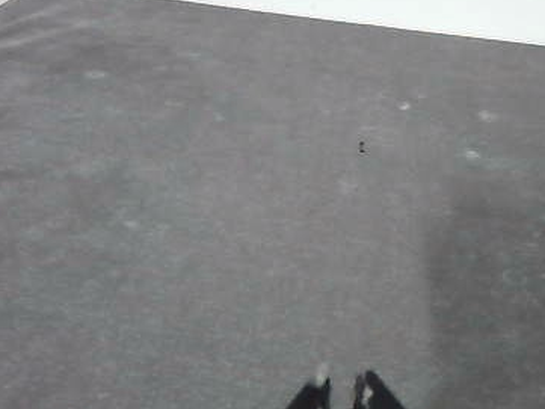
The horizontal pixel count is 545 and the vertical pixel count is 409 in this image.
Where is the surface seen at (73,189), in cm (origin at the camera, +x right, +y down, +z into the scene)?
(-11.0, -0.8, 39.7)

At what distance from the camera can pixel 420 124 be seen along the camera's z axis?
0.49 metres

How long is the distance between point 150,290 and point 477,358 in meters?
0.15

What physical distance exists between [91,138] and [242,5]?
0.31 meters

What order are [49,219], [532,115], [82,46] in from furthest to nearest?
[82,46] → [532,115] → [49,219]

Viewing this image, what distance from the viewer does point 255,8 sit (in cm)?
70.2

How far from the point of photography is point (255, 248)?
35.6 centimetres

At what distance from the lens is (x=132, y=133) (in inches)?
18.06

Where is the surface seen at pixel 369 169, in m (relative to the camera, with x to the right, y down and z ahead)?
(0.061, -0.022, 0.432)

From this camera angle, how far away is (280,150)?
0.45 meters

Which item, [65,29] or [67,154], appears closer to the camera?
[67,154]

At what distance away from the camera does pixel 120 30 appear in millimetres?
625

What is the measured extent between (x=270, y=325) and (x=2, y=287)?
0.402 feet

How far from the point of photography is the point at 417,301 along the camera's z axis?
0.32m

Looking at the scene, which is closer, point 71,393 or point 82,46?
point 71,393

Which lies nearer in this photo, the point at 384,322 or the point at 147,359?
the point at 147,359

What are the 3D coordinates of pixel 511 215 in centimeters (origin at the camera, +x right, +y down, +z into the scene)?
(14.1, 0.6, 39.3)

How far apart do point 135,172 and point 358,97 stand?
0.20m

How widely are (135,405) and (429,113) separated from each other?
13.09 inches

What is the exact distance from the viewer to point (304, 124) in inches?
19.08

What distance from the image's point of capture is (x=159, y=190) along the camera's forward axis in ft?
1.31

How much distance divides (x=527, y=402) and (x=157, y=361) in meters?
0.15

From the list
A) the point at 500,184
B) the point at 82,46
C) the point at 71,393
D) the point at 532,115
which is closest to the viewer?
the point at 71,393
